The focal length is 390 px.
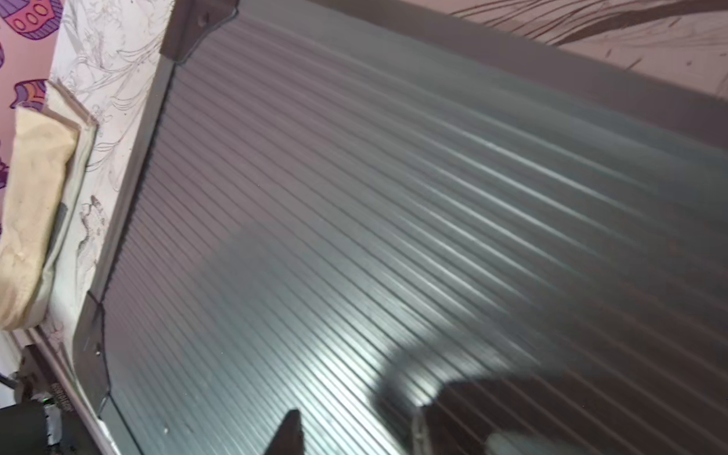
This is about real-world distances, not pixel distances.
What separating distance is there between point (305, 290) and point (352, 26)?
7.6 cm

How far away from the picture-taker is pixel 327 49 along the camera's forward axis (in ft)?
0.39

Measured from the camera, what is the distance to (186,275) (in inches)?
6.08

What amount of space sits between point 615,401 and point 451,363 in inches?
1.32

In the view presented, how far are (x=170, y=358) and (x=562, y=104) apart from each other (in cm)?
15.9

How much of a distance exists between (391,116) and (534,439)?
8.0cm

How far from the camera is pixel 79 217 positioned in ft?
1.38

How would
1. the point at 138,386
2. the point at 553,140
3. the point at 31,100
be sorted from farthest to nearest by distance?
the point at 31,100 > the point at 138,386 > the point at 553,140

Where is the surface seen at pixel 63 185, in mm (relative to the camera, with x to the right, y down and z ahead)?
(-332, -44, 426)

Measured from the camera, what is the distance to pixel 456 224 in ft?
0.32

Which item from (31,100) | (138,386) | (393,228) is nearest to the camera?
(393,228)

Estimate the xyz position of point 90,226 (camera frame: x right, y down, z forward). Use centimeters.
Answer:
(-28.6, -0.1, 40.5)

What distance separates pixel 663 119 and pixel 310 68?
0.09m

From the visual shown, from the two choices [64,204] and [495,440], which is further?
[64,204]

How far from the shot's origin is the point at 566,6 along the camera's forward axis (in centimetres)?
17.1

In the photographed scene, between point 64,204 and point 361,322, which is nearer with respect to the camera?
point 361,322

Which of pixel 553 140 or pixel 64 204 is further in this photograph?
pixel 64 204

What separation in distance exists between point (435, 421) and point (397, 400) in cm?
1.6

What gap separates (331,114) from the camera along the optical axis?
118 mm

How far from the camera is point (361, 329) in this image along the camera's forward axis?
111 millimetres

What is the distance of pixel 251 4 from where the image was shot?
0.449ft

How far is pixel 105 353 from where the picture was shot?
18.5 cm

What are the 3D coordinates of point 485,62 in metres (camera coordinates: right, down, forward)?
(0.030, -0.038, 0.094)
